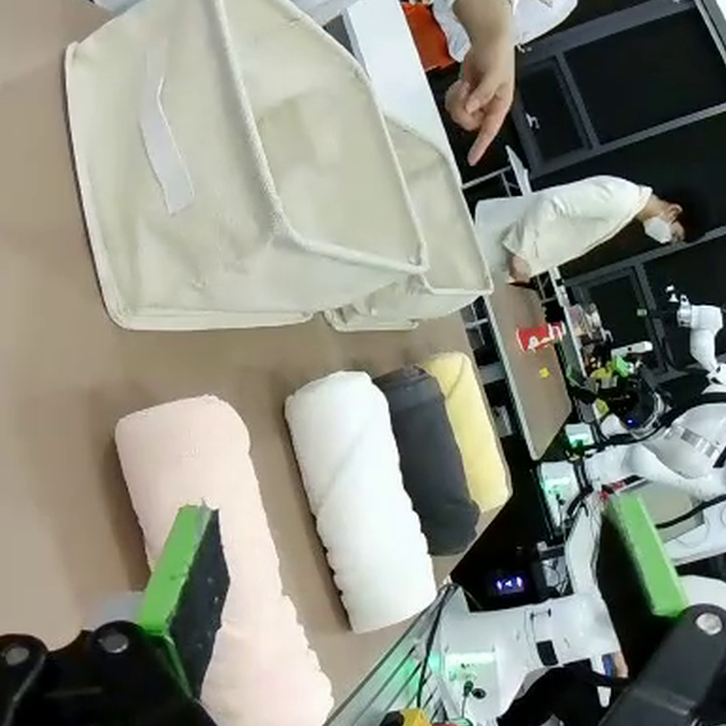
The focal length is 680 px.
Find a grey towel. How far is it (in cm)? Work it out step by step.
Pixel: (430, 459)
Edge pixels: (401, 370), (458, 550)
Apparent size = √((458 − 401)² + (550 − 370)²) = 189 px
Real size ≈ 20.2 cm
Distance from the camera = focal length × real size / apparent size = 680 × 20.2 / 189 = 72.7 cm
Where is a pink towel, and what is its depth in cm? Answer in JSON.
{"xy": [183, 449], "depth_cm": 34.9}
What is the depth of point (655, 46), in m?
3.760
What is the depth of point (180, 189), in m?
0.385
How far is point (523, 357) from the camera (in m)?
2.265
